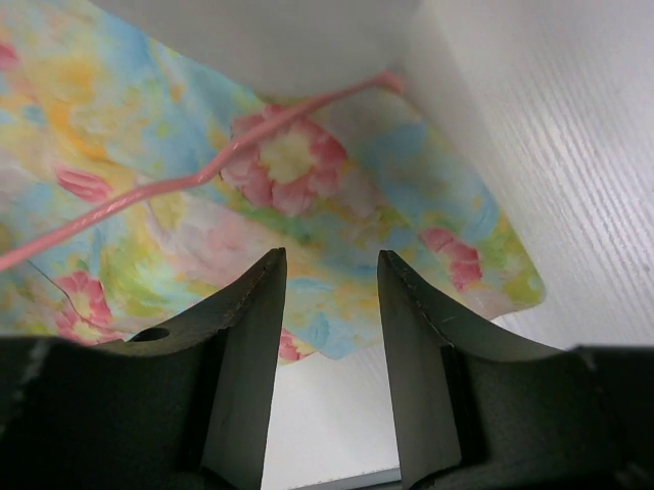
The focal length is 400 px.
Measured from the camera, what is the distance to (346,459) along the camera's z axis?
0.910ft

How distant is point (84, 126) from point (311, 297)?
0.486ft

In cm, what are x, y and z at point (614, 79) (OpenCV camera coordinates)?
(13.8, -7.3, 18.6)

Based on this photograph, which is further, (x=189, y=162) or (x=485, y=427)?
(x=189, y=162)

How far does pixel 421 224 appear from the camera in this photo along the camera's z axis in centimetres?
19.5

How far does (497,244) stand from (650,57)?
109 millimetres

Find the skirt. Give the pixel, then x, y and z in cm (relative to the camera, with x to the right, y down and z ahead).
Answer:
[286, 162], at (-2.0, -3.4, 19.1)

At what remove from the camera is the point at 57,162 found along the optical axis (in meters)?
0.215

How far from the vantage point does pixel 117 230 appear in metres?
0.225

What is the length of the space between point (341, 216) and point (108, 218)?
0.135 metres

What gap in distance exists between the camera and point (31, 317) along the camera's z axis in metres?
0.251

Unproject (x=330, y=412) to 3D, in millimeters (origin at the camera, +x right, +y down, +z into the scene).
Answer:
(2, 127, 274)

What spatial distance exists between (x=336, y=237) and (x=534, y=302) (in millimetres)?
116

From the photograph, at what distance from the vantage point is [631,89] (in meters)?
0.186

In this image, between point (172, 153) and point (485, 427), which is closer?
point (485, 427)

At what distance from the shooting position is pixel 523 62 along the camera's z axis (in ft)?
0.626

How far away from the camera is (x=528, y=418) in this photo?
4.2 cm
